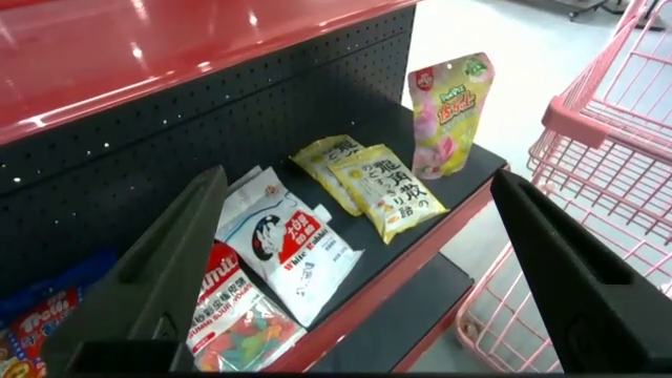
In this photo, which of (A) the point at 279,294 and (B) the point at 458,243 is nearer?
(A) the point at 279,294

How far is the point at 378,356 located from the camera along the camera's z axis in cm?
77.7

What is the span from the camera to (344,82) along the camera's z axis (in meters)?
0.672

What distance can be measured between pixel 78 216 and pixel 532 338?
97.5 cm

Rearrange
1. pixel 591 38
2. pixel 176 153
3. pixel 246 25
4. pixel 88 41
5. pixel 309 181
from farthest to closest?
pixel 591 38 > pixel 309 181 > pixel 176 153 > pixel 246 25 > pixel 88 41

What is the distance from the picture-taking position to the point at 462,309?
2.793 ft

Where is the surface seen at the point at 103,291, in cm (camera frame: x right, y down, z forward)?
(-5.2, 2.1, 7.7)

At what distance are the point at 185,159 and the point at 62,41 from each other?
439 millimetres

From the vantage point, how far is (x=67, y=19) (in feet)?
0.377

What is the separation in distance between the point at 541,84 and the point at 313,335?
215.1 cm

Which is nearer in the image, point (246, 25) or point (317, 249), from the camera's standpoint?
point (246, 25)

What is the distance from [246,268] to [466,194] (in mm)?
389

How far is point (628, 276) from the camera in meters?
0.083

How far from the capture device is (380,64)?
0.711 m

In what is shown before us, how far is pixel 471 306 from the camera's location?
0.909 metres

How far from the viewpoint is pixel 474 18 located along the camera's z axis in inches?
105.22

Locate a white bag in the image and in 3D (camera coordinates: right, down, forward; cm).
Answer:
(294, 252), at (-6.1, 7.8, 48.6)

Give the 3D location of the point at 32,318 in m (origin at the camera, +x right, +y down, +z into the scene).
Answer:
(-0.358, 0.142, 0.409)
